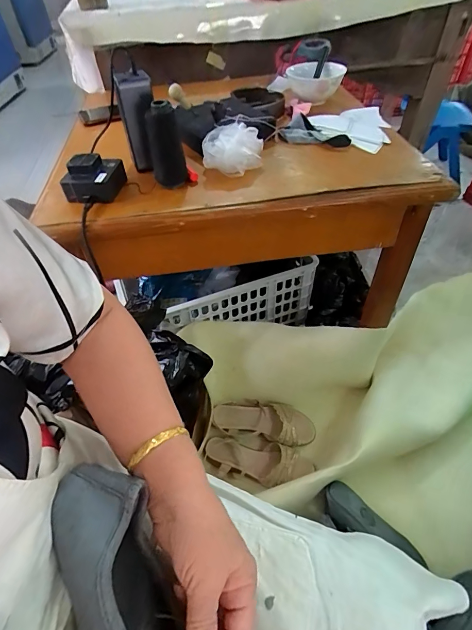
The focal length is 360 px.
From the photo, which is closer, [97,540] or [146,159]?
[97,540]

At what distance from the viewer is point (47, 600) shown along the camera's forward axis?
0.264 metres

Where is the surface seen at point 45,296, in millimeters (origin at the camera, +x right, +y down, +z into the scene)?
(-147, -15, 276)

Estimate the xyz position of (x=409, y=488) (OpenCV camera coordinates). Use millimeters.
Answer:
(367, 368, 755)

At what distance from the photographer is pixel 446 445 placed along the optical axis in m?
0.822

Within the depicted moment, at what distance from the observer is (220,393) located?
2.936 ft

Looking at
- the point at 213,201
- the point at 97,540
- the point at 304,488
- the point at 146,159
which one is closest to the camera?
the point at 97,540

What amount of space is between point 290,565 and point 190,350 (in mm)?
348

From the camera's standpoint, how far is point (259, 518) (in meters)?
0.364

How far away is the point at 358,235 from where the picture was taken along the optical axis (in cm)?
56.3

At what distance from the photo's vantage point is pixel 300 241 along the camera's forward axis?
564 millimetres

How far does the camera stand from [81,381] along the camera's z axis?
0.334 meters

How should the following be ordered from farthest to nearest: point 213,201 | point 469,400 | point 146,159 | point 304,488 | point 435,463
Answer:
1. point 469,400
2. point 435,463
3. point 304,488
4. point 146,159
5. point 213,201

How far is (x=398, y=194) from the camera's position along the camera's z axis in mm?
525

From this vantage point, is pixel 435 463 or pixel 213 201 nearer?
pixel 213 201

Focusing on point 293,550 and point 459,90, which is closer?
point 293,550

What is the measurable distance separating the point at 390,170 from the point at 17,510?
2.116ft

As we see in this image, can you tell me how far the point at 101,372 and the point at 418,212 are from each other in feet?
1.701

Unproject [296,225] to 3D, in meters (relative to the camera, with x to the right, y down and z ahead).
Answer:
(0.090, -0.134, 0.534)

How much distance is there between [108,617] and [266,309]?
0.750 metres

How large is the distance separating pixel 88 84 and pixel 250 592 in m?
1.121

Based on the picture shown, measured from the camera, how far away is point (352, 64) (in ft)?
3.358

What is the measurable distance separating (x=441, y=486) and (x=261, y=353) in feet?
1.571
